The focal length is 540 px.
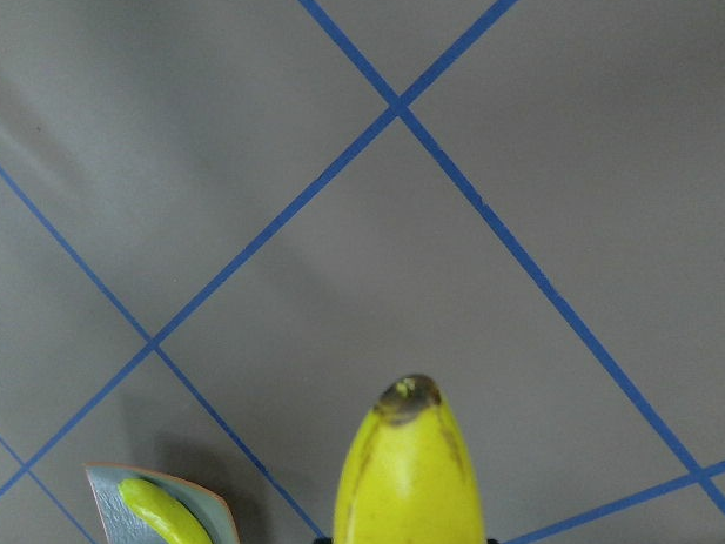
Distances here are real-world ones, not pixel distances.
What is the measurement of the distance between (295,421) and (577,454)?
28.7cm

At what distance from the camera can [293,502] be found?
643mm

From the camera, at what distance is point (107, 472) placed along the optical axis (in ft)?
2.149

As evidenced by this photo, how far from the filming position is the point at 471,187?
1.431 feet

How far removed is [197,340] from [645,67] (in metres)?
0.492

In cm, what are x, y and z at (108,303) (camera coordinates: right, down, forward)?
(-29.7, 3.7, 63.2)

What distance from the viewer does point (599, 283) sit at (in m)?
0.428

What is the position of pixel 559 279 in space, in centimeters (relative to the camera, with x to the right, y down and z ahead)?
(15.9, 0.6, 43.8)

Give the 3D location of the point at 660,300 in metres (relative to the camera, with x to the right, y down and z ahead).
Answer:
(0.229, 0.022, 0.417)

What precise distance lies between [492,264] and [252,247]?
0.762 feet

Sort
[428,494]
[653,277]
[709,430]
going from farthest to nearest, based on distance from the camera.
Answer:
[709,430] → [653,277] → [428,494]

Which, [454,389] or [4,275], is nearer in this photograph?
[454,389]

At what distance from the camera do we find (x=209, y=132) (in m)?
0.502

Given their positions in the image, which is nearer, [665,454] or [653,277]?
[653,277]

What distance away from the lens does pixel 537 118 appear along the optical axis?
1.315ft

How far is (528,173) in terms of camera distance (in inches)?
16.42

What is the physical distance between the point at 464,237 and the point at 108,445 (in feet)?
1.893

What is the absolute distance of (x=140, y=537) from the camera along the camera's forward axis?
703 millimetres

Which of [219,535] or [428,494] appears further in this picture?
[219,535]

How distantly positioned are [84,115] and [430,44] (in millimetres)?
361

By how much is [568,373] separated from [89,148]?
514 mm

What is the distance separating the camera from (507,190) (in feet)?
1.401

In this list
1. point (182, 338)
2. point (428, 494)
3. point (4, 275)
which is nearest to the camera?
point (428, 494)
